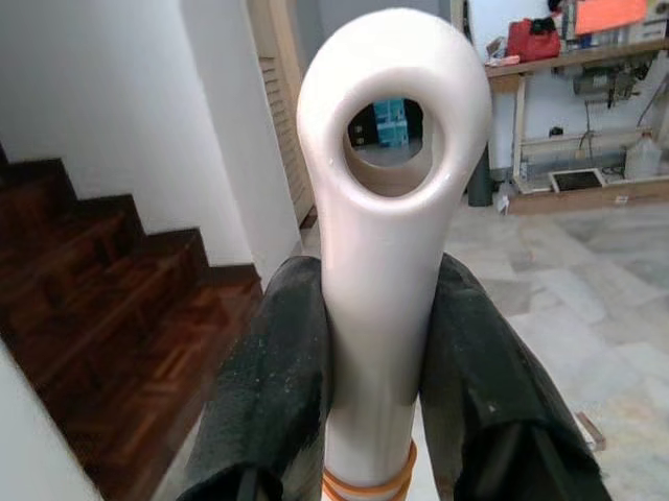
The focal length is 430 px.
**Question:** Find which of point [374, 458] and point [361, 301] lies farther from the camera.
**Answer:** point [374, 458]

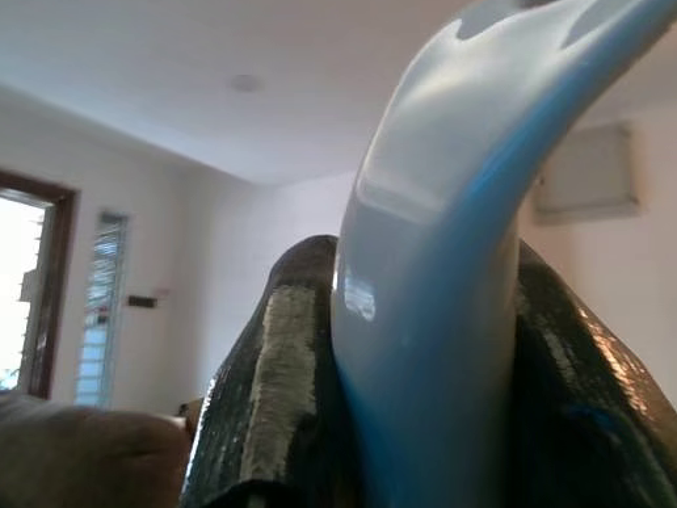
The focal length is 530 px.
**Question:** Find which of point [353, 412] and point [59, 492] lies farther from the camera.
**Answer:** point [59, 492]

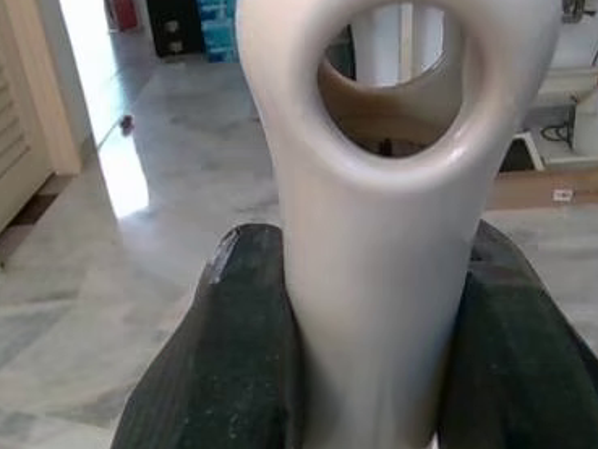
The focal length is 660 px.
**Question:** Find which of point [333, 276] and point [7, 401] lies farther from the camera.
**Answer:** point [7, 401]

